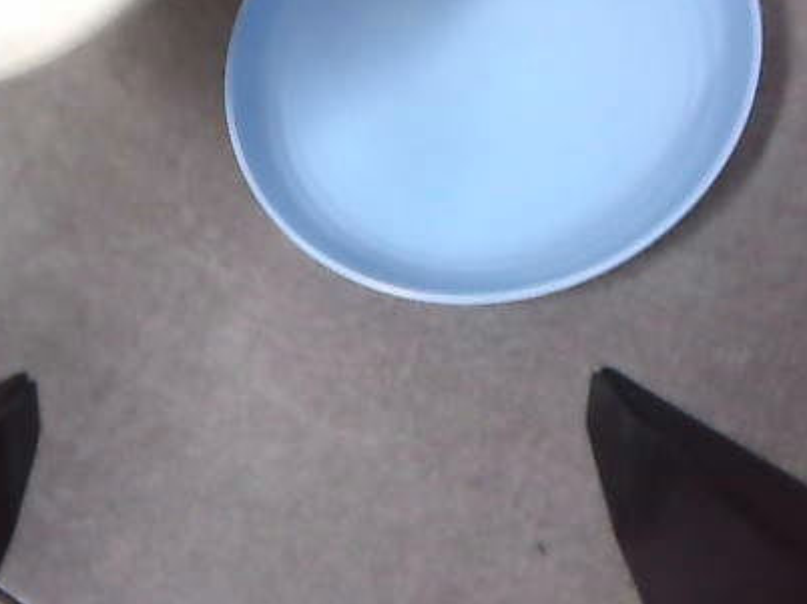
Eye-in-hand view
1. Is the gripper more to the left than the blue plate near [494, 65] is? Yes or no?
Yes
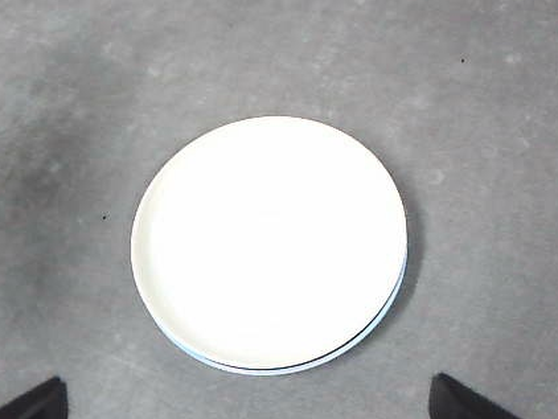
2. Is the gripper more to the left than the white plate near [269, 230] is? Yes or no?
Yes
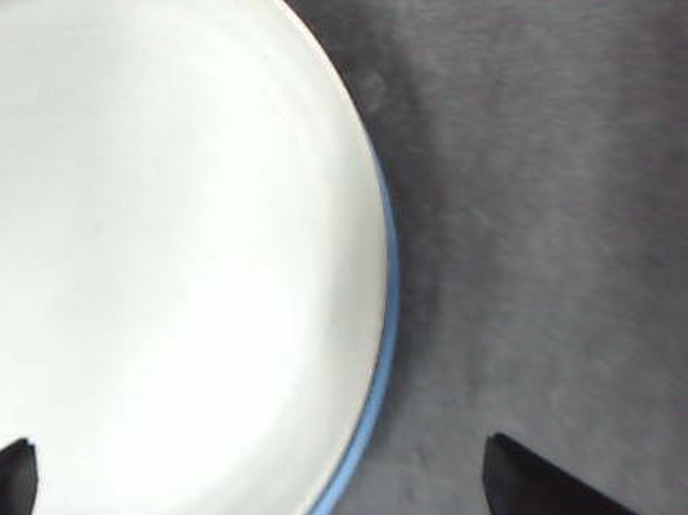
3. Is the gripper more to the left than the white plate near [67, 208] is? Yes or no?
No
